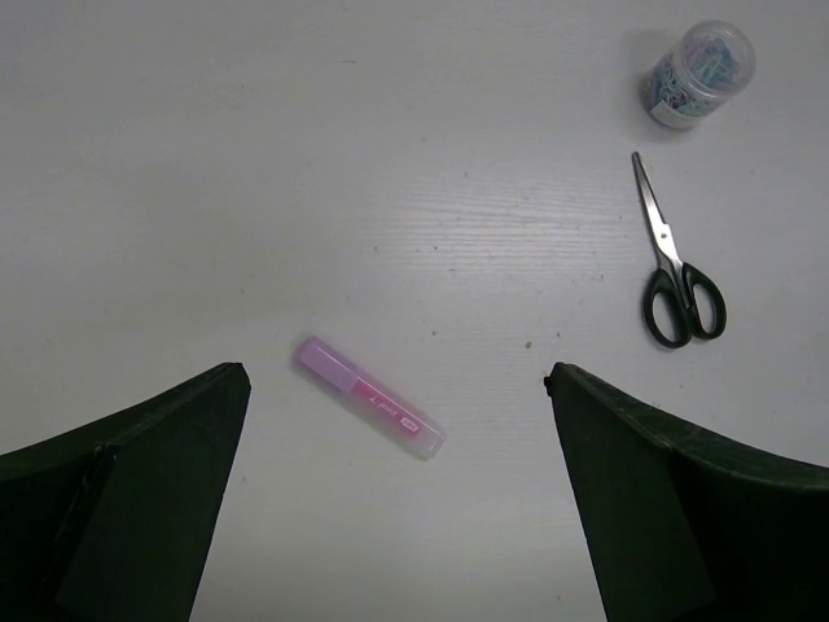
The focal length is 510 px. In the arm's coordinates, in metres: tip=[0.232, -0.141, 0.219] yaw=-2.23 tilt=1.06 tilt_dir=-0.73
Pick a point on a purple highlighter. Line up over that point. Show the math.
Purple highlighter: at (412, 428)
Where the gripper would land: (374, 389)
Gap right in the picture ≈ 0.027 m
Gap up in the picture ≈ -0.026 m
Picture right, in the arm's axes = (cos(yaw), sin(yaw)) = (cos(-2.23), sin(-2.23)) = (-0.612, -0.790)
Picture up, in the arm's axes = (-sin(yaw), cos(yaw)) = (0.790, -0.612)
Move = gap right · picture right + gap up · picture up = 0.027 · (-0.612, -0.790) + (-0.026) · (0.790, -0.612) = (-0.037, -0.005) m
New position = tip + move = (0.232, -0.141) + (-0.037, -0.005) = (0.195, -0.146) m
Distance to move = √((-0.037)² + (-0.005)²) = 0.037 m
Already lined up (within 0.02 m)? 0.037 ≥ 0.02, so no
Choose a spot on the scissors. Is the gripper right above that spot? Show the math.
Scissors: at (675, 279)
Where the gripper would land: (374, 389)
Gap right in the picture ≈ 0.230 m
Gap up in the picture ≈ 0.083 m
Picture right, in the arm's axes = (cos(yaw), sin(yaw)) = (cos(-2.23), sin(-2.23)) = (-0.612, -0.790)
Picture up, in the arm's axes = (-sin(yaw), cos(yaw)) = (0.790, -0.612)
Move = gap right · picture right + gap up · picture up = 0.230 · (-0.612, -0.790) + 0.083 · (0.790, -0.612) = (-0.075, -0.232) m
New position = tip + move = (0.232, -0.141) + (-0.075, -0.232) = (0.157, -0.373) m
Distance to move = √((-0.075)² + (-0.232)²) = 0.244 m
Lined up (within 0.02 m)? 0.244 ≥ 0.02, so no
